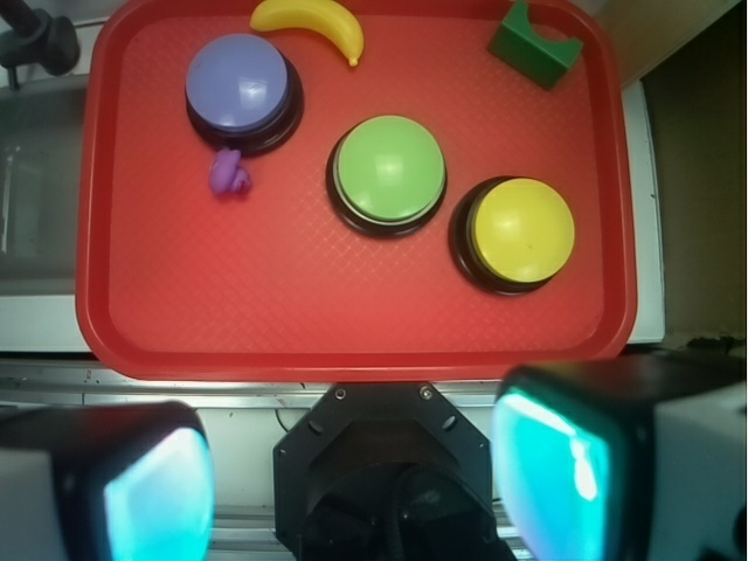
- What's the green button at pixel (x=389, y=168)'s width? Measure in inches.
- 2.8 inches
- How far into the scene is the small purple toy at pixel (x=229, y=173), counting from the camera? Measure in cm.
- 26.0 centimeters
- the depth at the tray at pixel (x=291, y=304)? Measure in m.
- 0.281 meters
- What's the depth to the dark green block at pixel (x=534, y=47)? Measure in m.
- 0.271 meters
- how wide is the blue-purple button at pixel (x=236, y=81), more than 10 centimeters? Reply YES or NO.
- NO
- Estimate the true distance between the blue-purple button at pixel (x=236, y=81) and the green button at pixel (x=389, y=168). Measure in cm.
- 12.0 centimeters
